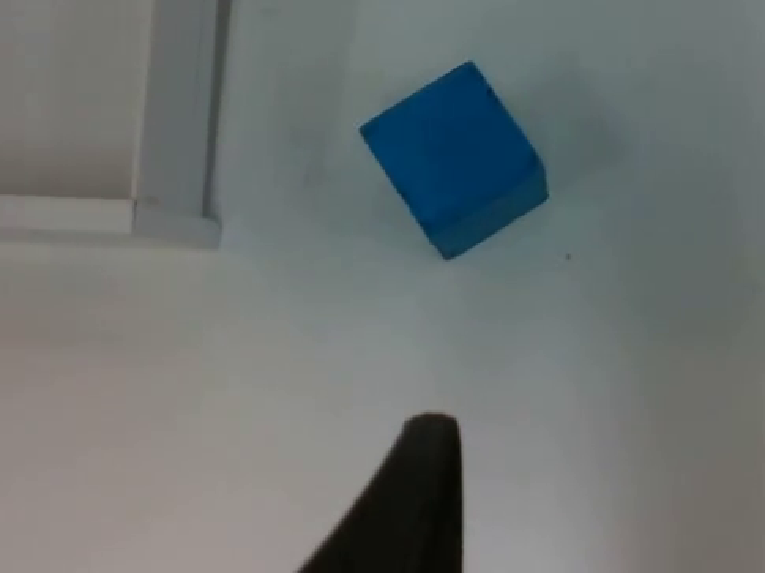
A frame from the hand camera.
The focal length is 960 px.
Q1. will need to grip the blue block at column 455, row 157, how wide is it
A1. About 49 millimetres

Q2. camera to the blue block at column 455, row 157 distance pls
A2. About 339 millimetres

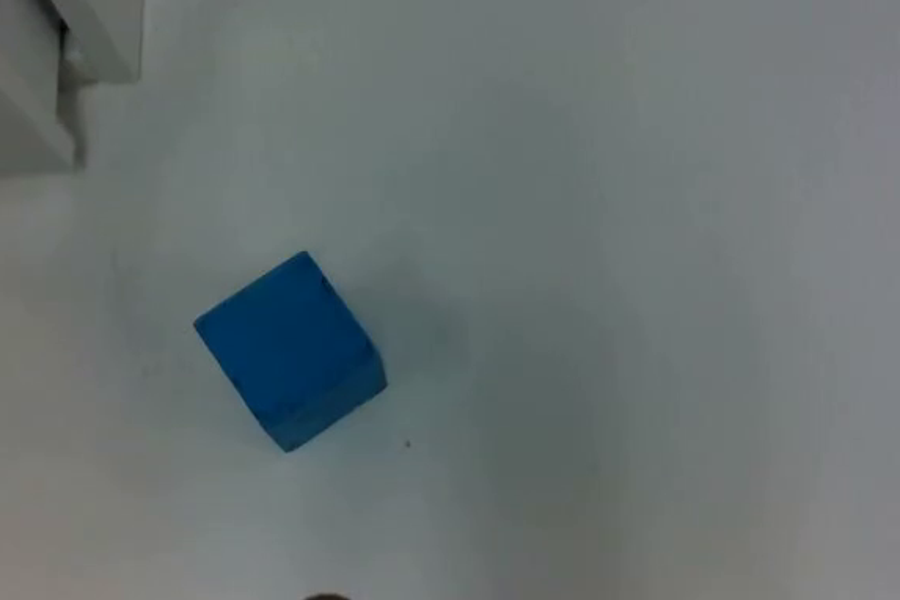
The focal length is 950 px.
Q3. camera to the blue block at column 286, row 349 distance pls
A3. About 338 millimetres

